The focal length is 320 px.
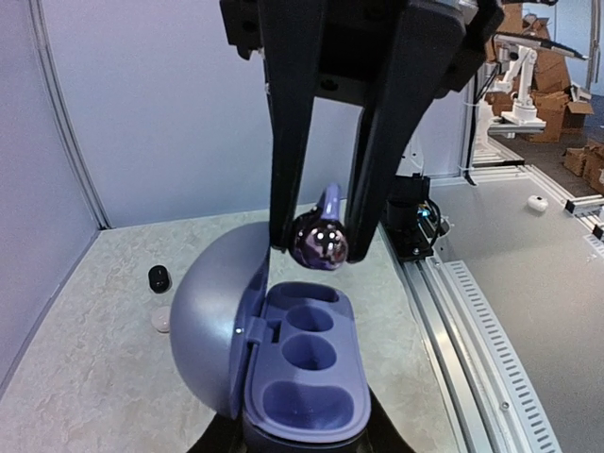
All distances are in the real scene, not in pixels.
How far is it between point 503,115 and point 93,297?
5.100 feet

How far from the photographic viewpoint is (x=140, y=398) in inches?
14.38

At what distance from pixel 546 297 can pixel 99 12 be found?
1.07 metres

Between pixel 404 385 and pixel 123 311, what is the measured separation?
1.578 feet

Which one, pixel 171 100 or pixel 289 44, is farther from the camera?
pixel 171 100

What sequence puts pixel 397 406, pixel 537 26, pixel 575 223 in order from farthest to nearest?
pixel 537 26, pixel 575 223, pixel 397 406

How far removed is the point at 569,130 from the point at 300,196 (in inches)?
175.33

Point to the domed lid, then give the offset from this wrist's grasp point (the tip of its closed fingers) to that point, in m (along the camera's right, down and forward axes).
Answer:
(203, 322), offset (-0.021, -0.031, -0.027)

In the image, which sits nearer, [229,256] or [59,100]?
[229,256]

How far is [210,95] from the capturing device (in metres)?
0.67

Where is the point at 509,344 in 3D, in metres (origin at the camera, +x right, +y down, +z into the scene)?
(0.297, 0.174, 0.366)

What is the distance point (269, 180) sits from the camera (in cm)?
78.6

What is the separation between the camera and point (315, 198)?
82.1 centimetres

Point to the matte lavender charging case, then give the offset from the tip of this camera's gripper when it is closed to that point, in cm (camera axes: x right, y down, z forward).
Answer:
[307, 373], offset (0.1, -1.9, -2.6)

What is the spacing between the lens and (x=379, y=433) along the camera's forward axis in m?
0.06

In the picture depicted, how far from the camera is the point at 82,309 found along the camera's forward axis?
0.52 m

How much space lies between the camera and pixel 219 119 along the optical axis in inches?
27.48

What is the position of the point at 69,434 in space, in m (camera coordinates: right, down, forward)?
(-0.326, 0.300, 0.304)

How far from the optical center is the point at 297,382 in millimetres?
64
